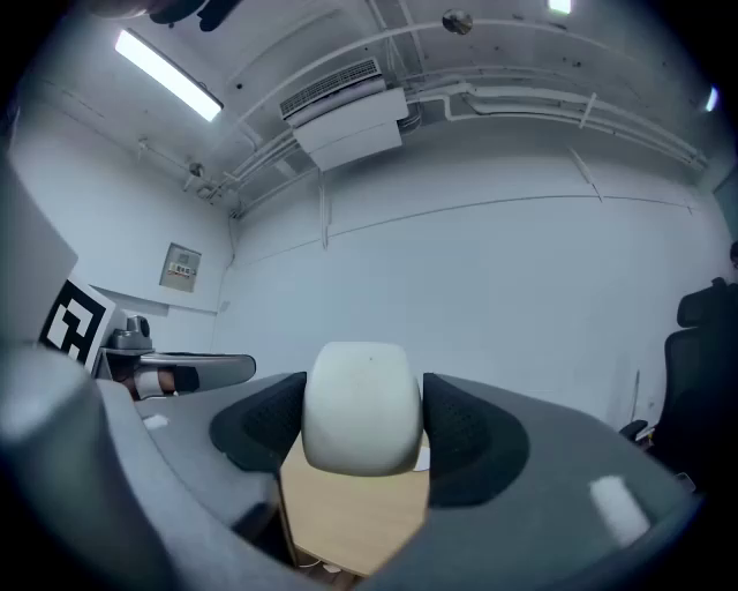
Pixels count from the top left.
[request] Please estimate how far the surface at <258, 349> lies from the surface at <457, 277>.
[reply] approximately 188.8 centimeters
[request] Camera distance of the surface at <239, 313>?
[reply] approximately 182.0 centimeters
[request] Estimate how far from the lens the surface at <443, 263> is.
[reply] approximately 112.0 centimeters
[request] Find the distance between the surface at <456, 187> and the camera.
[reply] approximately 120.6 centimeters
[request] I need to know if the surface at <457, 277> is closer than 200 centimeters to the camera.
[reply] yes
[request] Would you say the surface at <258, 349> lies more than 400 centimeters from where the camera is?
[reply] no
